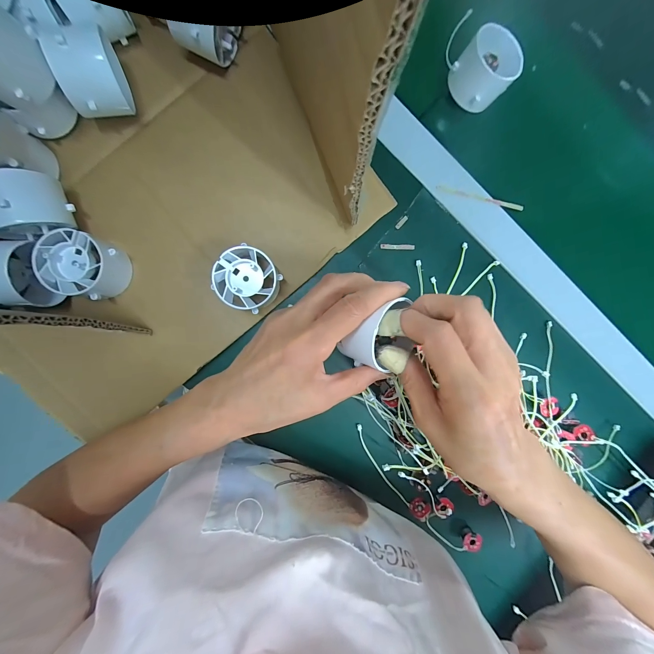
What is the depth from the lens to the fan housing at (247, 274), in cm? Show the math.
Opposite edges: (221, 253), (269, 302)
Actual size across the view ≈ 5.8 cm
Apparent size = √((269 - 221)² + (302 - 253)²) = 69 px
Focal length ≈ 280 px
Distance = focal length · actual size / apparent size = 280 · 5.8 / 69 = 23.5 cm
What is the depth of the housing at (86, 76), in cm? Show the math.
Opposite edges: (66, 26), (109, 117)
Actual size across the view ≈ 7.4 cm
Apparent size = √((109 - 66)² + (117 - 26)²) = 101 px
Distance = focal length · actual size / apparent size = 280 · 7.4 / 101 = 20.5 cm
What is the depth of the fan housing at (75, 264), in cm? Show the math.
Opposite edges: (32, 251), (132, 280)
Actual size across the view ≈ 8.2 cm
Apparent size = √((132 - 32)² + (280 - 251)²) = 104 px
Distance = focal length · actual size / apparent size = 280 · 8.2 / 104 = 22.1 cm
